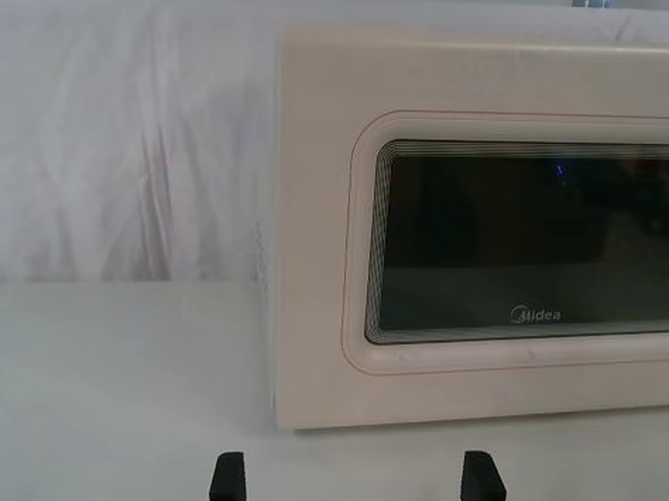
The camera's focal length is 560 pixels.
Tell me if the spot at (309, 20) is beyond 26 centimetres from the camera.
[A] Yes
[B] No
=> A
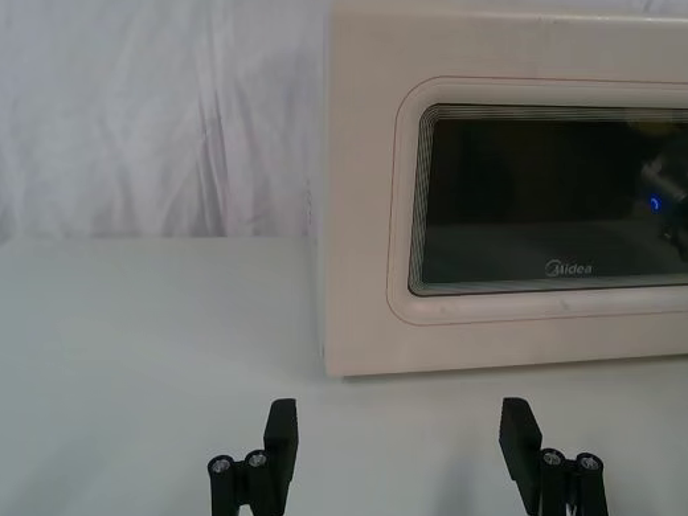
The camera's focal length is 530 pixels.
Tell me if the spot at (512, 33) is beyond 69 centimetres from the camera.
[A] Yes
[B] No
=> B
